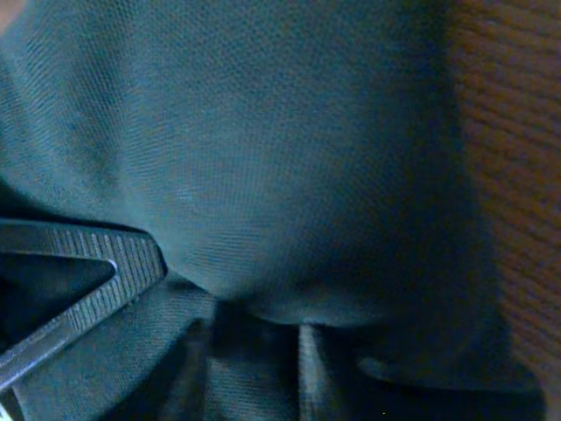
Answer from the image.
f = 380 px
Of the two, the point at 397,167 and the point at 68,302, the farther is the point at 68,302.
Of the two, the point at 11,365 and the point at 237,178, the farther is the point at 11,365.
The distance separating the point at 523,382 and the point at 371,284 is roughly 5.4 centimetres.
